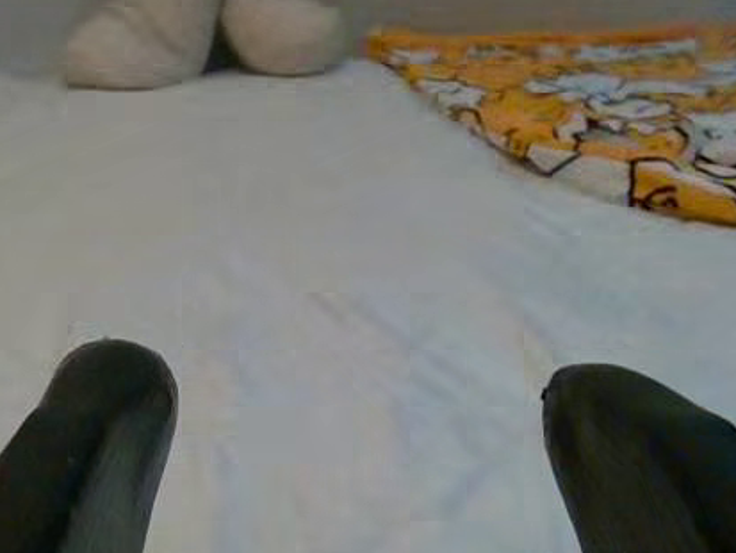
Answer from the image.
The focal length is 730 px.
<question>Estimate how far from the lens the spot at 515,387 is. Use centimeters. Just the number.</question>
<answer>42.5</answer>
<question>Say which is nearer to the lens: the spot at 533,320 or the spot at 711,50.</question>
<answer>spot at 533,320</answer>
<question>need distance the spot at 617,100 to the spot at 533,320
Use centimeters. Just the number.</question>
<answer>61.1</answer>
<question>Between the spot at 617,100 and the spot at 155,280, which is nearer the lens?</question>
<answer>spot at 155,280</answer>
